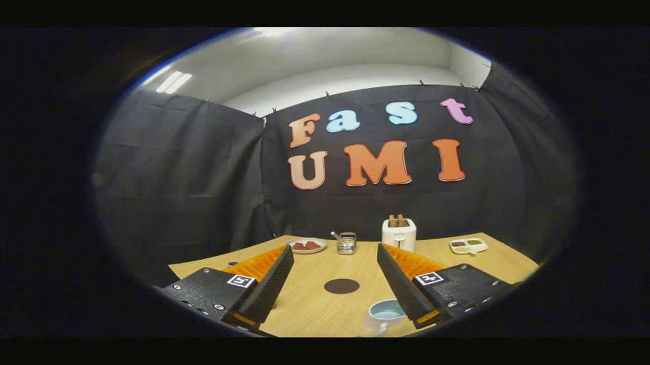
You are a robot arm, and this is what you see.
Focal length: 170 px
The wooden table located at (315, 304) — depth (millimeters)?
Around 352 mm
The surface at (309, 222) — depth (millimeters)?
Around 1240 mm
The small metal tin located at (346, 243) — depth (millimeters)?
Around 759 mm
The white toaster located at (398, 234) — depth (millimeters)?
Around 571 mm
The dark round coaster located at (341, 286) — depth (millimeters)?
Around 447 mm
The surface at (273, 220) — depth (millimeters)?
Around 1400 mm
